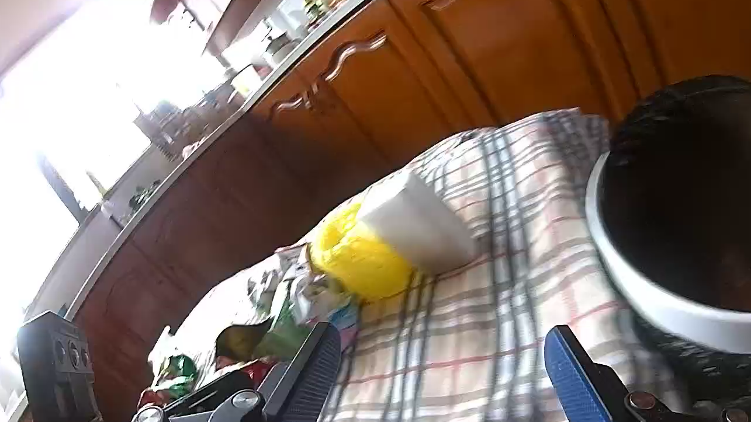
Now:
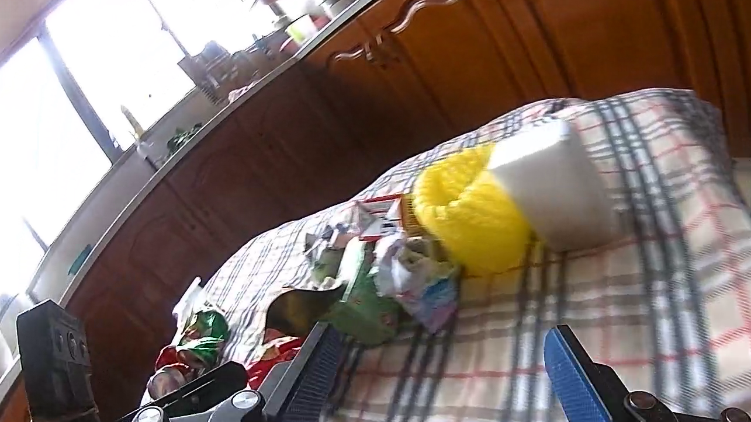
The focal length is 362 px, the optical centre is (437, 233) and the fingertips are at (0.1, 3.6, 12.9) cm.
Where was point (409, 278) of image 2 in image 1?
[312, 308]
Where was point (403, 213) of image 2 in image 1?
[309, 257]
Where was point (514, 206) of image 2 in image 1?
[384, 245]
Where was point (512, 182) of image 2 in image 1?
[376, 227]
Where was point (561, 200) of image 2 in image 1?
[414, 236]
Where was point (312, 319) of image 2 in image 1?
[252, 347]
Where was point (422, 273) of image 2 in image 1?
[323, 303]
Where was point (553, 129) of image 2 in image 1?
[402, 180]
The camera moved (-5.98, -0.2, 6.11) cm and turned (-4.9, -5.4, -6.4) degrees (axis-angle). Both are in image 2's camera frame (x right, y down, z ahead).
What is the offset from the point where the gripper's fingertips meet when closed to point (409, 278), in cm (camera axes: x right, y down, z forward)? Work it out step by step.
In image 1: (312, 308)
Lens distortion: too large to triangulate
Depth by eye ≈ 22.3 cm
Right of the camera = (x − centre x) × depth / focal length = (409 − 437) × 22.3 / 362 = -1.7 cm
Down from the camera = (y − centre y) × depth / focal length = (278 − 233) × 22.3 / 362 = 2.8 cm
From the fingertips = (right, down, depth) − fingertips = (-1.7, 2.8, 22.3) − (0.1, 3.6, 12.9) = (-1.8, -0.8, 9.4) cm
Between the fingers? no
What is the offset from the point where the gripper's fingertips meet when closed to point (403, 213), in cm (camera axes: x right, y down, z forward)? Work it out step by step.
In image 1: (309, 257)
Lens distortion: too large to triangulate
Depth by eye ≈ 24.6 cm
Right of the camera = (x − centre x) × depth / focal length = (403 − 437) × 24.6 / 362 = -2.3 cm
Down from the camera = (y − centre y) × depth / focal length = (213 − 233) × 24.6 / 362 = -1.4 cm
From the fingertips = (right, down, depth) − fingertips = (-2.3, -1.4, 24.6) − (0.1, 3.6, 12.9) = (-2.4, -5.0, 11.7) cm
Between the fingers? no
